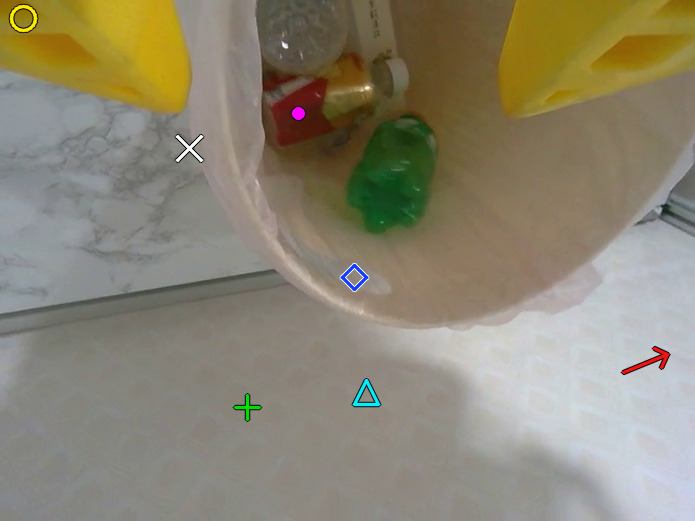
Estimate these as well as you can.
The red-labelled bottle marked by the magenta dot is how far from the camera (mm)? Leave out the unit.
343
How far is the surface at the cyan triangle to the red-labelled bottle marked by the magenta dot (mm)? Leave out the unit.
276
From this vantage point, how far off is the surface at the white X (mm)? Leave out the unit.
447
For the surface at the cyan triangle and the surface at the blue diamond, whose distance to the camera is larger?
surface at the cyan triangle
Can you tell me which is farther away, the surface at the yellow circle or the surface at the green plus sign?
surface at the green plus sign
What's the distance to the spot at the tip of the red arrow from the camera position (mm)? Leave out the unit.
482
